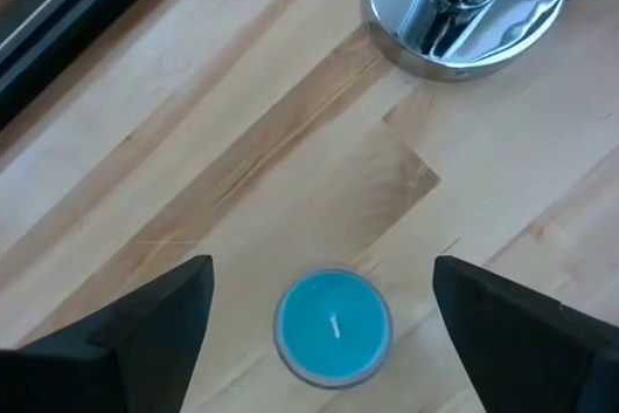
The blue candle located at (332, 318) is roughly 0.051 m across.
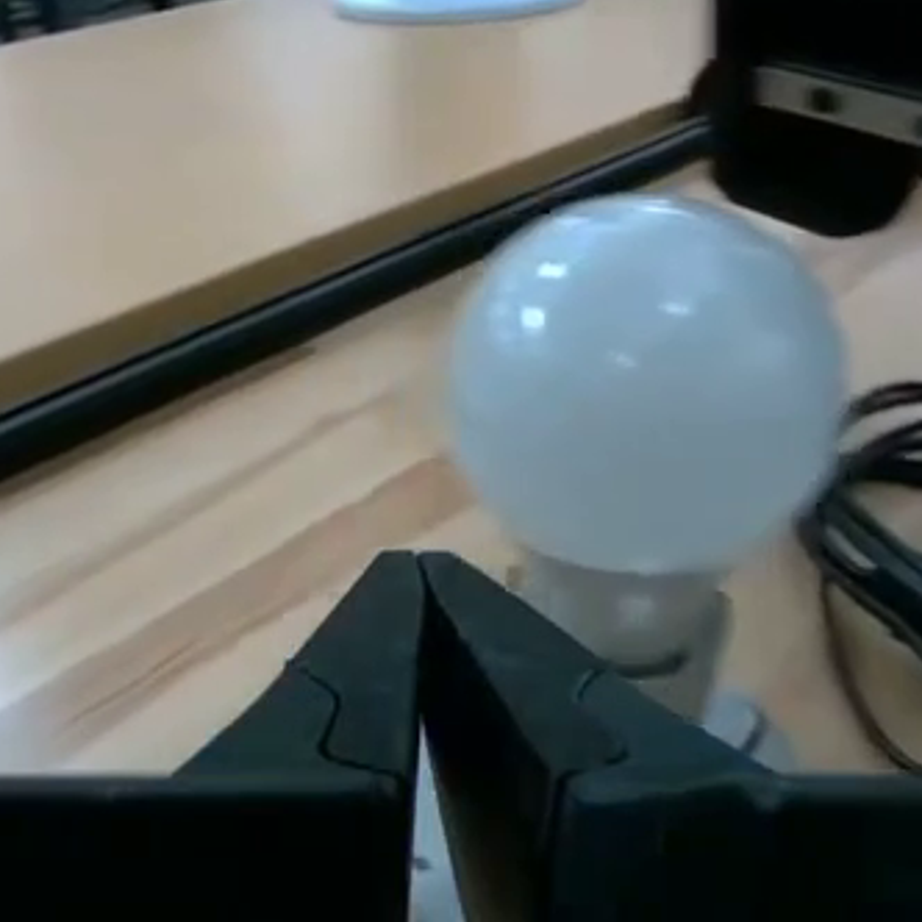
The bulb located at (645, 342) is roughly 0.052 m across.
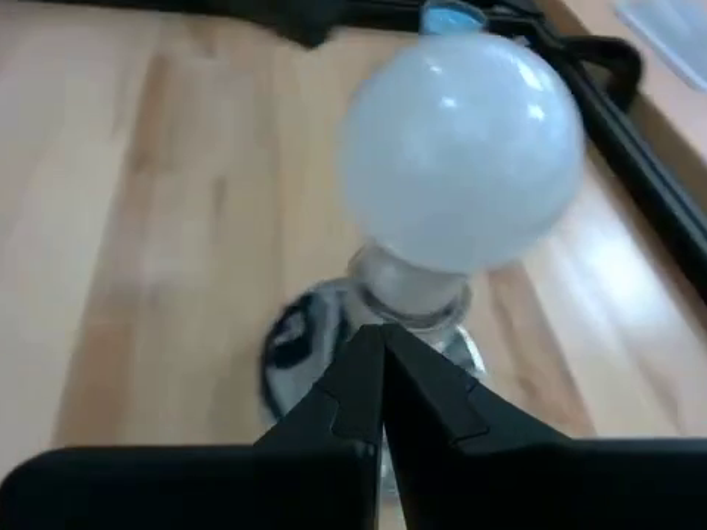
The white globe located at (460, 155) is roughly 0.060 m across.
